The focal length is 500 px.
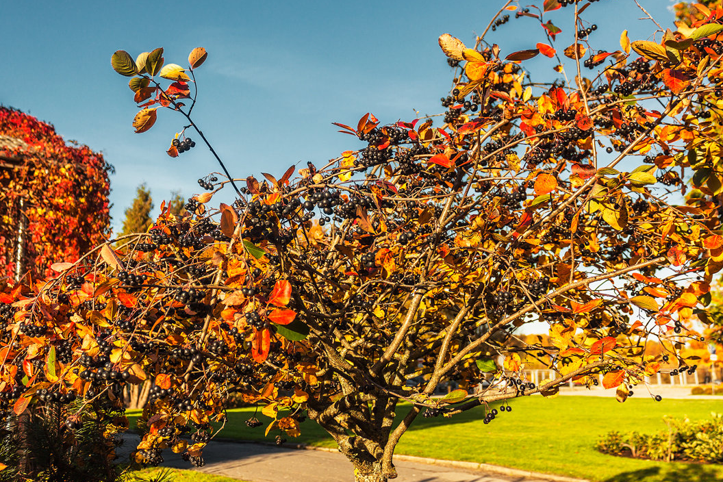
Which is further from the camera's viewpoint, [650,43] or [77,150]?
[77,150]

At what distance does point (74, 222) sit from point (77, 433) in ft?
20.3

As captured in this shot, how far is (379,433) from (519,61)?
3.36 meters

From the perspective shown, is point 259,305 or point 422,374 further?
point 422,374

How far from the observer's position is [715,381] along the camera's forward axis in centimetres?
4902

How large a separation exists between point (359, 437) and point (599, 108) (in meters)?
3.27

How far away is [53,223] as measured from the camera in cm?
944

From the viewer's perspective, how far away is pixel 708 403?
87.2ft

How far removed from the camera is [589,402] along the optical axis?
32.4m

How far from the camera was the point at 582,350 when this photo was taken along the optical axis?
123 inches

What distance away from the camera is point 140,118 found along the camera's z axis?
2.19 meters

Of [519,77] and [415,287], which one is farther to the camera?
[519,77]

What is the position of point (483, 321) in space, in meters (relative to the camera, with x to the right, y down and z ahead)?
(0.91, 0.60, 3.69)

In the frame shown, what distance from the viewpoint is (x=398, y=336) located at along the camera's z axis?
3.63 m

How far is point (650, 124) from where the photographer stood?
2.97 meters

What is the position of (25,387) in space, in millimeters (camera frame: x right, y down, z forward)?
(-1674, 733, 2484)

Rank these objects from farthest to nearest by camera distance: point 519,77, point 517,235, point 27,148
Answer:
point 27,148, point 519,77, point 517,235

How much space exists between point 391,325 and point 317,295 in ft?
5.77

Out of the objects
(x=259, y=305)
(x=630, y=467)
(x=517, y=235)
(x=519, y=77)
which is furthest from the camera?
(x=630, y=467)

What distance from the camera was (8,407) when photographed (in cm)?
267

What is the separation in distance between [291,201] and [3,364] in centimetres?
156

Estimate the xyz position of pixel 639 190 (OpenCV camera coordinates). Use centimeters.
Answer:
(145, -26, 256)

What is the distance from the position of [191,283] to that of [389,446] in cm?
264
